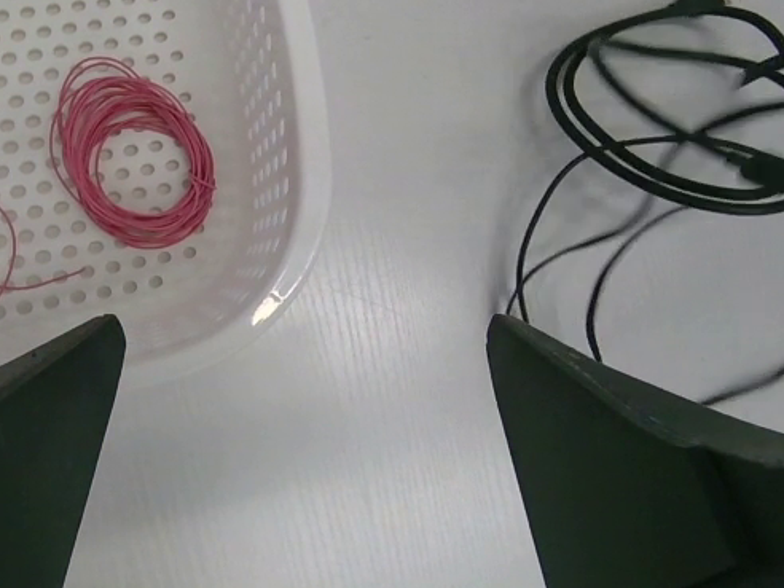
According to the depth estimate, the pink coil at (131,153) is 0.299 m from the camera.
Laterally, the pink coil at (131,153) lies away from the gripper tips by 0.084 m to the left.
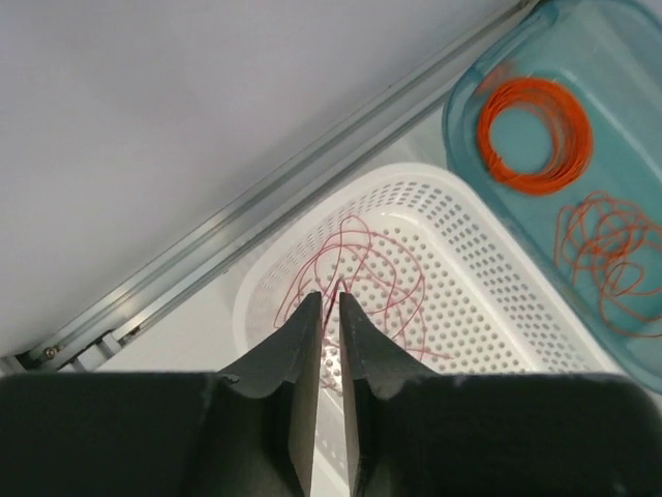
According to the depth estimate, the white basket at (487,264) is 0.384 m from the camera.
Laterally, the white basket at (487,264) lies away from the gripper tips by 0.159 m to the right.
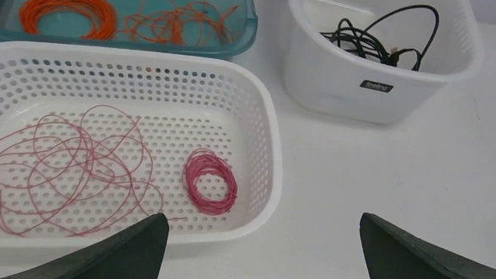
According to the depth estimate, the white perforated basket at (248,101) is 0.443 m from the camera.
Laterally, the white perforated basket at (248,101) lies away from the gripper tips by 0.022 m to the left.
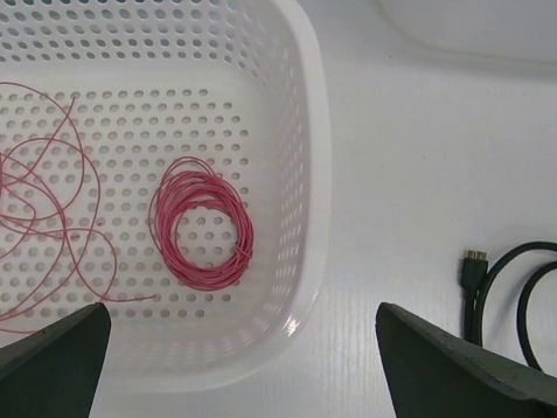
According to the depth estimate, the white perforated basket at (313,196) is 0.235 m from the camera.
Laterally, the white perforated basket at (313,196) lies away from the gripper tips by 0.036 m to the right.
